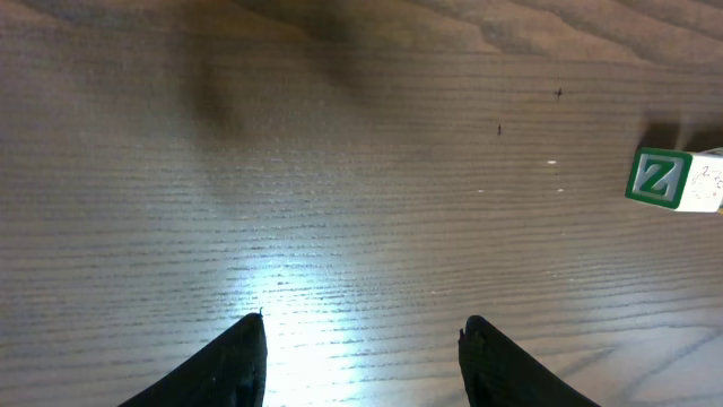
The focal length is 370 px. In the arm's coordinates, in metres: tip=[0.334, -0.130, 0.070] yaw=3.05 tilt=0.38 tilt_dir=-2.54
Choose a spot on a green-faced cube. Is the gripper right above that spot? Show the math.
Green-faced cube: pixel (676, 176)
Spot straight below the gripper: (311, 241)
Offset right in the picture ~ 0.186 m
Offset up in the picture ~ 0.029 m
Picture right, in the arm's axes = (cos(yaw), sin(yaw)) = (cos(3.05), sin(3.05)) = (-0.996, 0.091)
Picture up, in the arm's axes = (-sin(yaw), cos(yaw)) = (-0.091, -0.996)
Move = offset right * picture right + offset up * picture up = 0.186 * (-0.996, 0.091) + 0.029 * (-0.091, -0.996) = (-0.188, -0.012) m
New position = tip + move = (0.334, -0.130) + (-0.188, -0.012) = (0.146, -0.142) m
Length of the move = sqrt((-0.188)**2 + (-0.012)**2) = 0.188 m
Lined up (within 0.02 m)? 0.188 >= 0.02, so no
